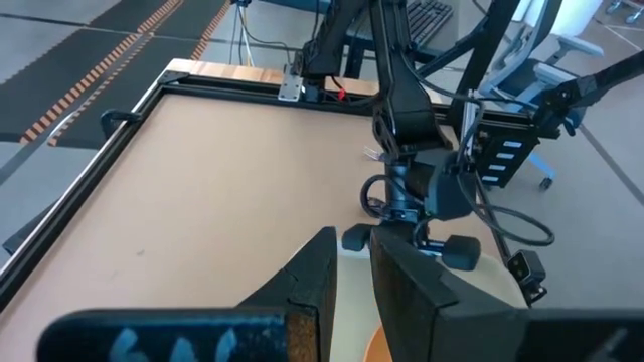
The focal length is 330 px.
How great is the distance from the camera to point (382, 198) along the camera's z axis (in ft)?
2.22

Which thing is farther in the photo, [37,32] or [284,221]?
[37,32]

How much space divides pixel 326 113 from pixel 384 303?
81.7 cm

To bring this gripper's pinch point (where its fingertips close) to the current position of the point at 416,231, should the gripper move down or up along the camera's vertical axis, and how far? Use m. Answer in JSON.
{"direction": "down", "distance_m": 0.046}

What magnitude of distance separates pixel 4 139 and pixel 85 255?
1.97m

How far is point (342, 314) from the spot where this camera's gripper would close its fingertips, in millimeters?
410

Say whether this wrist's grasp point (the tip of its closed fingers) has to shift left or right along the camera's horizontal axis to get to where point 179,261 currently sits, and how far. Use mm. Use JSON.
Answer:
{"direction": "left", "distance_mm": 240}

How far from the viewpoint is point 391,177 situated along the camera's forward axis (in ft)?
1.48

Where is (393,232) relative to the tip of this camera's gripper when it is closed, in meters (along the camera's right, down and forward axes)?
(0.084, 0.047, 0.335)

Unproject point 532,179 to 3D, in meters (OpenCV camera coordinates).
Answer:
(1.467, -0.032, 2.279)

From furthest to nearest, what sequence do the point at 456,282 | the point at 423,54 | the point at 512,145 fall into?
the point at 423,54
the point at 512,145
the point at 456,282

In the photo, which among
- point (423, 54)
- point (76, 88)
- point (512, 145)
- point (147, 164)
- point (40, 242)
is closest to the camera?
point (40, 242)

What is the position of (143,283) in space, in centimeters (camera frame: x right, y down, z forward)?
(-27.0, 14.8, 48.1)

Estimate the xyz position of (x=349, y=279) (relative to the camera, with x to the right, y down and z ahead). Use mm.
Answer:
(40, 152, 522)

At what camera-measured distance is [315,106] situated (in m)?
0.88

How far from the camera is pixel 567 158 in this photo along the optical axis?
252.4cm

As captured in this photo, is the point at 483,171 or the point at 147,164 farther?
the point at 483,171

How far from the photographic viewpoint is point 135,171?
640 mm

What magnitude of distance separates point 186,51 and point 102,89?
0.80 metres

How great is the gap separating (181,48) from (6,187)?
1.73 m

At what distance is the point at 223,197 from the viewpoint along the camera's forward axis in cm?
62.2

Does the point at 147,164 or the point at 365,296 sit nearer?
the point at 365,296

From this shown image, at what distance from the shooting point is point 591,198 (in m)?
2.22

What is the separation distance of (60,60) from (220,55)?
1.17 m

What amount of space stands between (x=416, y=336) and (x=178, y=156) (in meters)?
0.71

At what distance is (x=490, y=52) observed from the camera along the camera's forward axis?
2.414 ft

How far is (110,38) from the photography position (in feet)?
9.11
